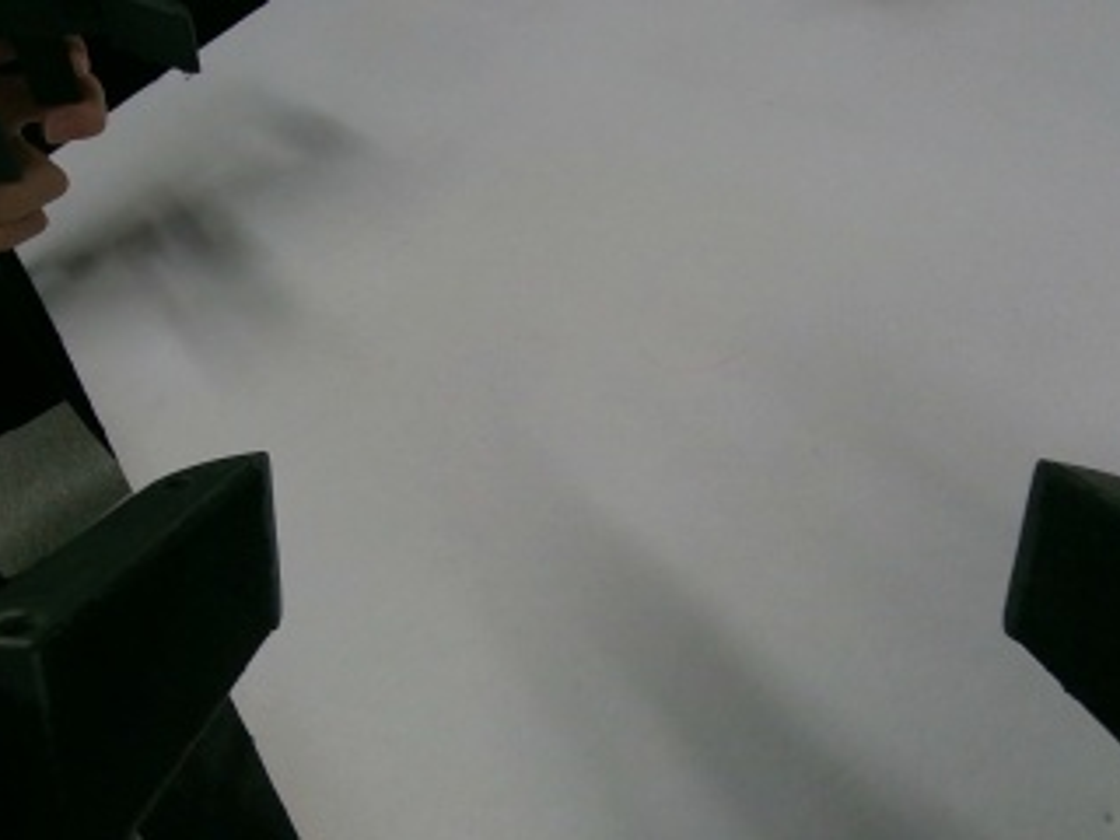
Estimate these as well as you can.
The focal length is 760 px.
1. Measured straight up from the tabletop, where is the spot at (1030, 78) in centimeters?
It's 0.0 centimetres up.
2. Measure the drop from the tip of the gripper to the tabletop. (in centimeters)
I'd estimate 7.6 centimetres.
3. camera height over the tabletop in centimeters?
It's 16.8 centimetres up.
